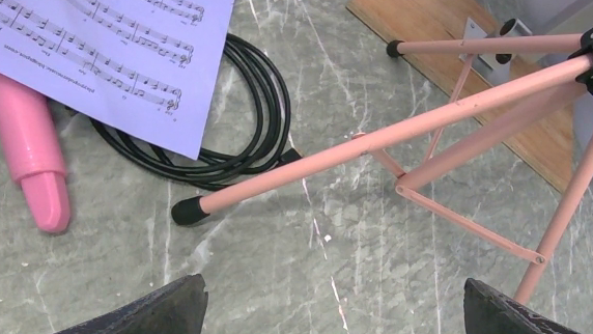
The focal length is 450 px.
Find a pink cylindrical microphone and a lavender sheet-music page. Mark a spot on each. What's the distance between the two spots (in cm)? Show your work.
Pink cylindrical microphone: pixel (20, 112), depth ≈ 28.6 cm
Lavender sheet-music page: pixel (111, 45), depth ≈ 33.9 cm
Offset in the image plane ≈ 7.3 cm
Depth offset = 33.9 − 28.6 = 5.3 cm
Distance = √(offset in the image plane² + depth offset²) = √(7.3² + 5.3²) = 9.0 cm
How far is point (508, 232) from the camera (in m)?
0.597
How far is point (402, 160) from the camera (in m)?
0.524
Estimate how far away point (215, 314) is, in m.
0.349
